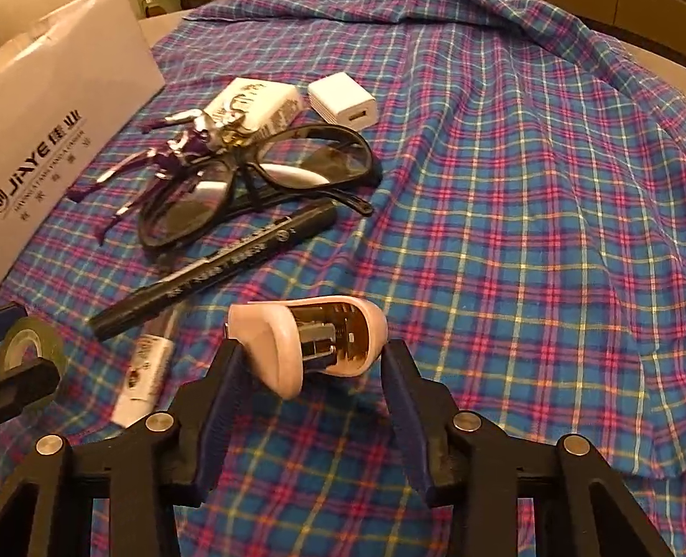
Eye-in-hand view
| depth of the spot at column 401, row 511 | 4.4 in. |
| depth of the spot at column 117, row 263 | 8.0 in. |
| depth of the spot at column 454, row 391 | 5.6 in. |
